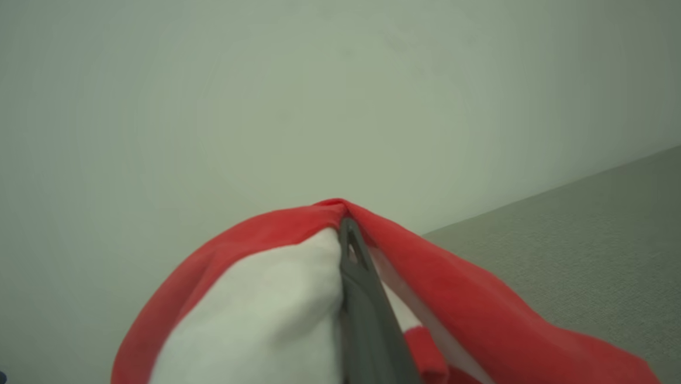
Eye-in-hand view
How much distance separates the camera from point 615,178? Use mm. Depth: 555 mm.
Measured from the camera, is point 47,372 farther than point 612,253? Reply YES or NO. YES
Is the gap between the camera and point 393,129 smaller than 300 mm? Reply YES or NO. NO
